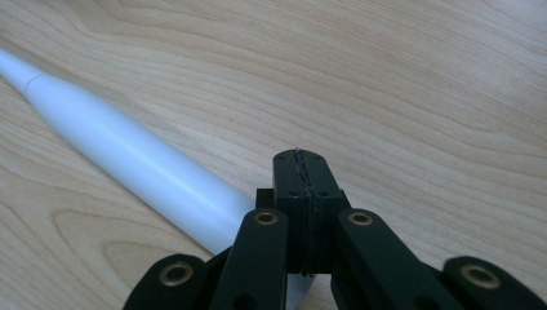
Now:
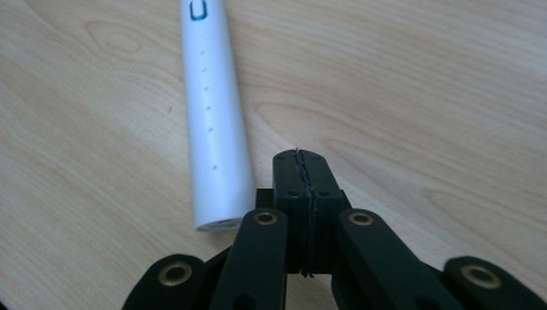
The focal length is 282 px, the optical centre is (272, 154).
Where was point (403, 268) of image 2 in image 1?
on the gripper
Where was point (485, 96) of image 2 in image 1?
hidden
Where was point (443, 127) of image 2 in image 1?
hidden
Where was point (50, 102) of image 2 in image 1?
out of view
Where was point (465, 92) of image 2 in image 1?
hidden
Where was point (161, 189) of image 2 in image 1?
out of view
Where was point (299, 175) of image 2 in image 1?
on the gripper
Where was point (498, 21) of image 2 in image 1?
[383, 124]
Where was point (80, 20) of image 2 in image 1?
out of view
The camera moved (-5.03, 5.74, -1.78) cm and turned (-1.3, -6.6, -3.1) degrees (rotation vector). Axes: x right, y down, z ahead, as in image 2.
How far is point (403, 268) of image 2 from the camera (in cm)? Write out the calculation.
Match in image 1: it moves with the camera, so can't triangulate
Estimated depth ≈ 5.4 cm
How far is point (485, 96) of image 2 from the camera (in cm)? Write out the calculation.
Match in image 1: hidden, so can't triangulate
Estimated depth ≈ 13.6 cm
